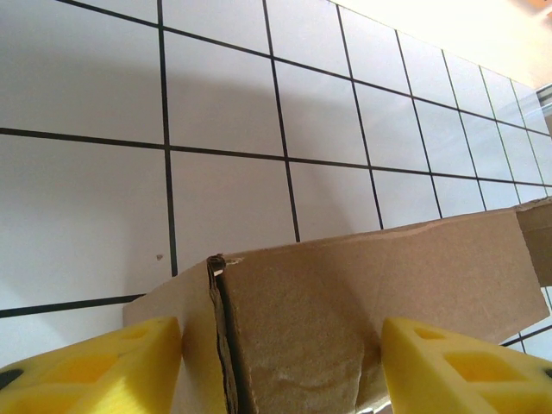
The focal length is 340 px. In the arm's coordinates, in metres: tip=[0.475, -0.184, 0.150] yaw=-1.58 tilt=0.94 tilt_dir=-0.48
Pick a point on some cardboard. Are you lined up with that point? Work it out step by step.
Cardboard: at (280, 323)
Going straight down, the gripper lands at: (279, 333)
Gap right in the image ≈ -0.009 m
Gap up in the image ≈ 0.002 m
Image right, in the arm's axes = (cos(yaw), sin(yaw)) = (cos(-1.58), sin(-1.58)) = (-0.009, -1.000)
Image up, in the arm's axes = (-sin(yaw), cos(yaw)) = (1.000, -0.009)
Move = gap right × image right + gap up × image up = -0.009 × (-0.009, -1.000) + 0.002 × (1.000, -0.009) = (0.002, 0.009) m
Goal = tip + move = (0.475, -0.184) + (0.002, 0.009) = (0.477, -0.175) m
Distance to move = √(0.002² + 0.009²) = 0.009 m
Lined up (within 0.02 m)? 0.009 < 0.02, so yes
